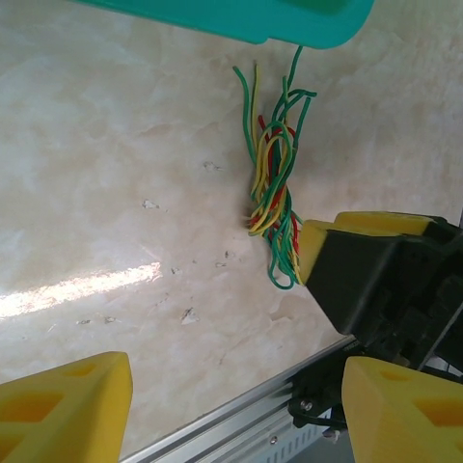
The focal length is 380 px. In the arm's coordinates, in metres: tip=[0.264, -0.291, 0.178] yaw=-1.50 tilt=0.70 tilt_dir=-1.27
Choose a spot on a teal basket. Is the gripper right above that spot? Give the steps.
Teal basket: at (311, 23)
Where the gripper would land: (54, 227)
Offset right in the picture ≈ 0.081 m
Offset up in the picture ≈ 0.097 m
Picture right, in the arm's axes = (cos(yaw), sin(yaw)) = (cos(-1.50), sin(-1.50)) = (0.071, -0.997)
Picture up, in the arm's axes = (-sin(yaw), cos(yaw)) = (0.997, 0.071)
Move = offset right × picture right + offset up × picture up = 0.081 × (0.071, -0.997) + 0.097 × (0.997, 0.071) = (0.102, -0.074) m
New position = tip + move = (0.264, -0.291) + (0.102, -0.074) = (0.366, -0.365) m
Length of the move = √(0.102² + (-0.074)²) = 0.126 m
Lined up (within 0.02 m)? 0.126 ≥ 0.02, so no
